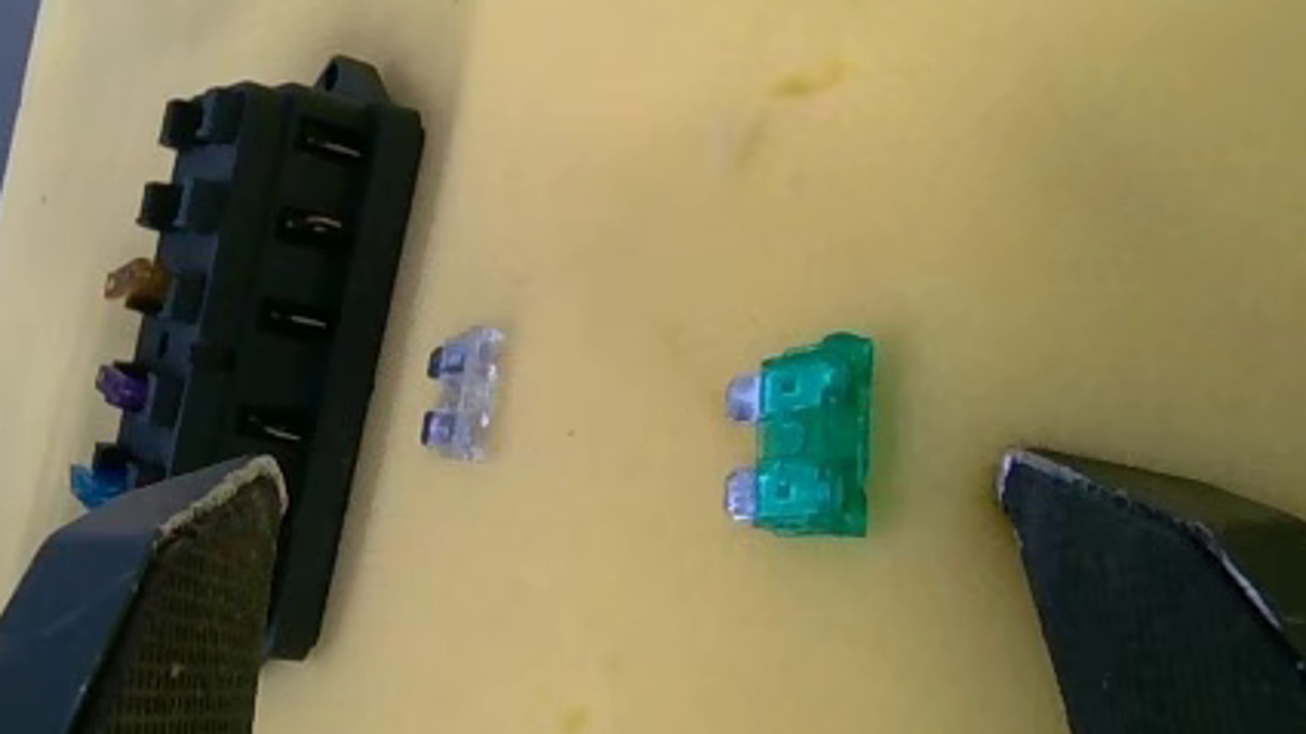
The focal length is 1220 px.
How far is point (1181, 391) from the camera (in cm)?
8.9
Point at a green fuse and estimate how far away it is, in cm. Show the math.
Pixel: (806, 403)
Endpoints: (795, 533), (803, 349)
Span in pixels = sqrt((803 - 795)^2 + (533 - 349)^2) = 184 px
Real span ≈ 1.7 cm
Distance from the camera = focal length * real span / span in pixels = 1220 * 1.7 / 184 = 11.3 cm
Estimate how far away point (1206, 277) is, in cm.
8.9
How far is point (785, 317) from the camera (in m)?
0.123
